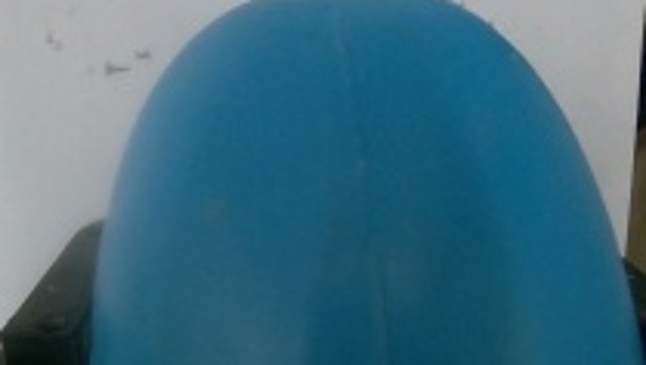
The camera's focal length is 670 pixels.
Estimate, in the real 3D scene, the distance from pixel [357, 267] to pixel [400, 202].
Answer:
0.4 inches
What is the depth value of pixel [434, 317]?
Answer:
2.8 inches
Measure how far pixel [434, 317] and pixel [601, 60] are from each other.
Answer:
6.8 inches
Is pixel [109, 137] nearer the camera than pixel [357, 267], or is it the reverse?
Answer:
pixel [357, 267]
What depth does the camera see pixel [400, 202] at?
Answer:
3.0 inches
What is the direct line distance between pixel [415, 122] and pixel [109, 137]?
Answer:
6.0 inches
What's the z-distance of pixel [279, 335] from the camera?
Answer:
2.7 inches
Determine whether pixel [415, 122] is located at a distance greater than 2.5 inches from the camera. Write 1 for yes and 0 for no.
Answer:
1
